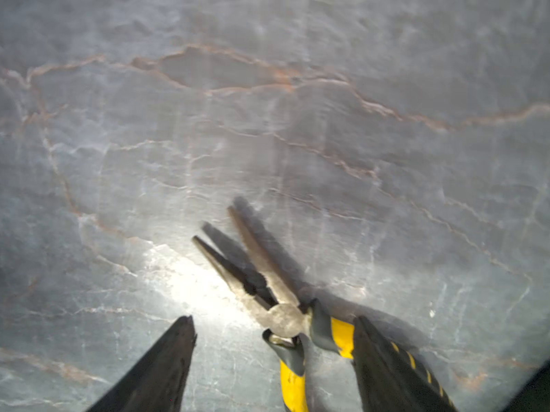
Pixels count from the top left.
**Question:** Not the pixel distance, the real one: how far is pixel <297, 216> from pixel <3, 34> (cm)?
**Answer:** 15.9 cm

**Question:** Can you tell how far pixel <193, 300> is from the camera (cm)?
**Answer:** 13.1 cm

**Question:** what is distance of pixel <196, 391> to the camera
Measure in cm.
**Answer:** 14.6 cm

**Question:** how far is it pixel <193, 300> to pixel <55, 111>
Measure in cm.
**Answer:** 11.4 cm

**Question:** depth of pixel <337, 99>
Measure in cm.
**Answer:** 10.2 cm

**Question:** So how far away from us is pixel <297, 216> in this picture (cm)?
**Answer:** 11.6 cm

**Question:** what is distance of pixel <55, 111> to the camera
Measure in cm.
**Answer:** 10.9 cm

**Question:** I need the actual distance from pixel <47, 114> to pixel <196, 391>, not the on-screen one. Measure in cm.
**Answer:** 16.7 cm

